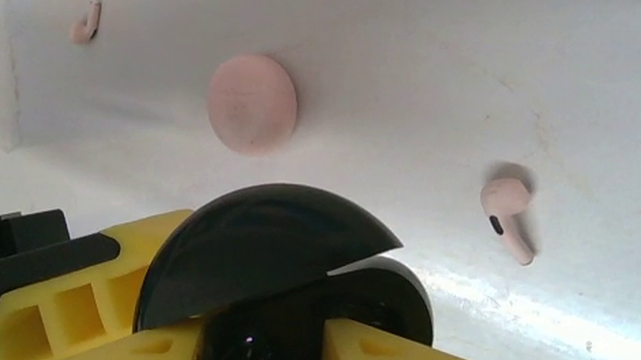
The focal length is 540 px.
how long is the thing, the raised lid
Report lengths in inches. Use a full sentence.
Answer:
The actual length of the raised lid is close to 1.4 inches.
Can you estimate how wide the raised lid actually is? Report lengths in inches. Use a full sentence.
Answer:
Side to side, the width of the raised lid is about 0.7 inches.
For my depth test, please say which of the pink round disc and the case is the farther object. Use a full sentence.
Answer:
Of the pink round disc and the case, the more remote from the camera is the pink round disc.
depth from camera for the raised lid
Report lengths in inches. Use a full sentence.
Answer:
The range from the camera to the raised lid is 3.2 inches.
